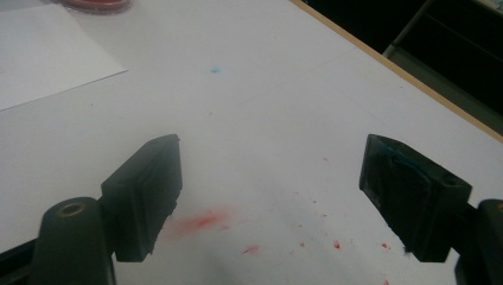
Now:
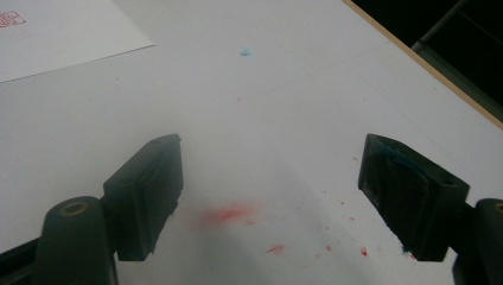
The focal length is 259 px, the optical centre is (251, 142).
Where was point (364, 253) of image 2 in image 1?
[337, 246]
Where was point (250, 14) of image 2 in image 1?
[219, 34]
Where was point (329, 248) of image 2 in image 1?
[302, 245]
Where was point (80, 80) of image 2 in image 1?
[55, 108]
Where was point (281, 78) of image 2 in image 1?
[251, 91]
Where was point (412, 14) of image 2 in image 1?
[382, 19]
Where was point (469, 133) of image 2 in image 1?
[435, 126]
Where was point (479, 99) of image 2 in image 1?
[455, 93]
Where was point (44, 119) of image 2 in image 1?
[22, 148]
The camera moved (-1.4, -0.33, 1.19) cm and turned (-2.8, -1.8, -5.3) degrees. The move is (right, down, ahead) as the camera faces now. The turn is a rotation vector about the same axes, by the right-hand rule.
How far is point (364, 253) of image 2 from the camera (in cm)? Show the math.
Same point in image 1: (337, 246)
Lens distortion: small
Corrected for the turn = (337, 246) rotated by (2.8, 1.8, 5.3) degrees = (335, 240)
Disparity in x = 335 − 364 = -29 px
Pixels from centre = 335 − 251 = 84 px
Depth = (focal length × move right − pixels from centre × move ahead) ÷ disparity = (259 × (-1.4) − 84 × 1.19) ÷ (-29) = (-362.6 − 99.96) ÷ (-29) = -462.56 ÷ (-29) = 16.0 cm
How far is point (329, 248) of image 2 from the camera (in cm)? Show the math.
Same point in image 1: (302, 245)
Lens distortion: small
Corrected for the turn = (302, 245) rotated by (2.8, 1.8, 5.3) degrees = (300, 236)
Disparity in x = 300 − 329 = -29 px
Pixels from centre = 300 − 251 = 49 px
Depth = (focal length × move right − pixels from centre × move ahead) ÷ disparity = (259 × (-1.4) − 49 × 1.19) ÷ (-29) = (-362.6 − 58.31) ÷ (-29) = -420.91 ÷ (-29) = 14.5 cm
